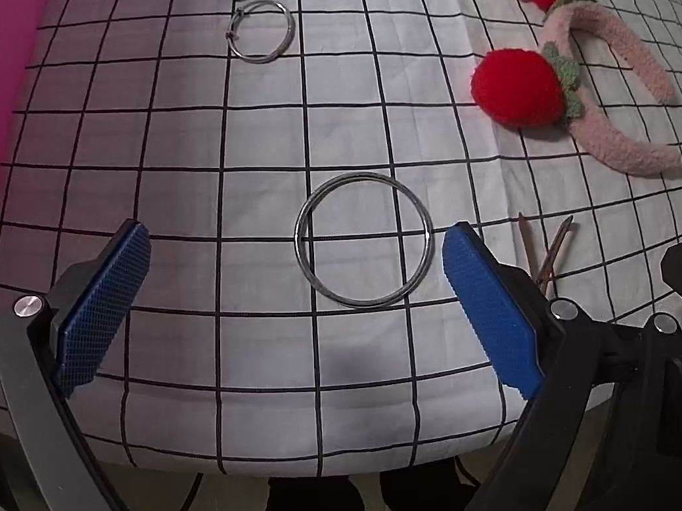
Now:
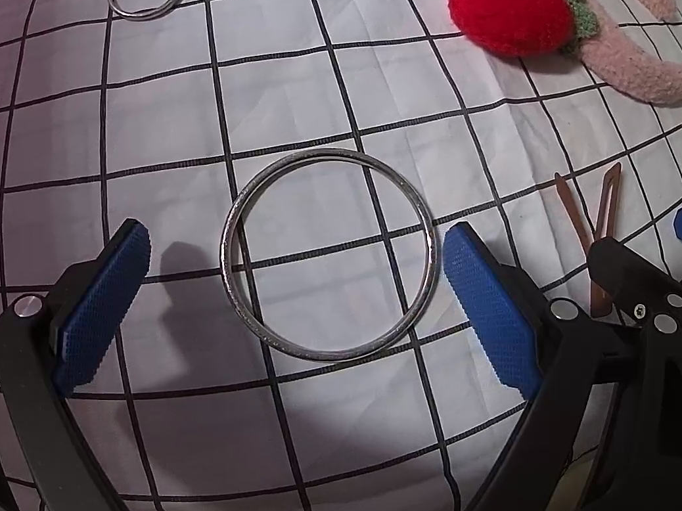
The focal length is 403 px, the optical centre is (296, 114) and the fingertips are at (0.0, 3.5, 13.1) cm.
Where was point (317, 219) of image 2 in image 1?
[358, 217]
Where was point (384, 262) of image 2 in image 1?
[396, 250]
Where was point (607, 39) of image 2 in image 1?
[588, 120]
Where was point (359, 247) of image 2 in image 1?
[382, 238]
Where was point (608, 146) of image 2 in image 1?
[574, 201]
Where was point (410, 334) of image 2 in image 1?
[405, 299]
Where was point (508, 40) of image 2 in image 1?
[507, 115]
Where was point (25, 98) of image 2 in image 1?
[160, 106]
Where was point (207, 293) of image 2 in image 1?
[282, 252]
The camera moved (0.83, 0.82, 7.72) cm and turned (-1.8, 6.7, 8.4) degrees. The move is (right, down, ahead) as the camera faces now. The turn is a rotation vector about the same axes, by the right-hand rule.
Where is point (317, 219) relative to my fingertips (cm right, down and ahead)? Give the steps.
Same point in image 1: (358, 217)
Lens distortion: small
With the camera's turn undone = (358, 217) rotated by (1.8, -6.7, -8.4) degrees = (323, 196)
Shift in y = 196 - 219 = -23 px
Pixels from centre = 196 - 114 = 82 px
Depth = (focal length * move down - pixels from centre * move ahead) / shift = (403 * 0.82 - 82 * 7.72) / (-23) = (330.46 - 633.04) / (-23) = -302.58 / (-23) = 13.2 cm
Right of the camera = (x - centre x) * depth / focal length = (317 - 296) * 13.2 / 403 = 0.7 cm
Down from the camera = (y - centre y) * depth / focal length = (219 - 114) * 13.2 / 403 = 3.4 cm
Offset = (right, down, depth) - fingertips = (0.7, 3.4, 13.2) - (0.0, 3.5, 13.1) = (0.7, -0.1, 0.1) cm
Would the fingertips close on that exact spot? yes
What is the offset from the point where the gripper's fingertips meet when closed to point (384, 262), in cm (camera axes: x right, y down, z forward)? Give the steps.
Same point in image 1: (396, 250)
Lens distortion: small
With the camera's turn undone = (396, 250) rotated by (1.8, -6.7, -8.4) degrees = (364, 221)
Shift in y = 221 - 262 = -41 px
Pixels from centre = 221 - 114 = 107 px
Depth = (focal length * move down - pixels from centre * move ahead) / shift = (403 * 0.82 - 107 * 7.72) / (-41) = (330.46 - 826.04) / (-41) = -495.58 / (-41) = 12.1 cm
Right of the camera ≈ 2.8 cm
Down from the camera ≈ 4.7 cm
Offset = (right, down, depth) - fingertips = (2.8, 4.7, 12.1) - (0.0, 3.5, 13.1) = (2.8, 1.2, -1.0) cm
Would the fingertips close on that exact spot? maybe
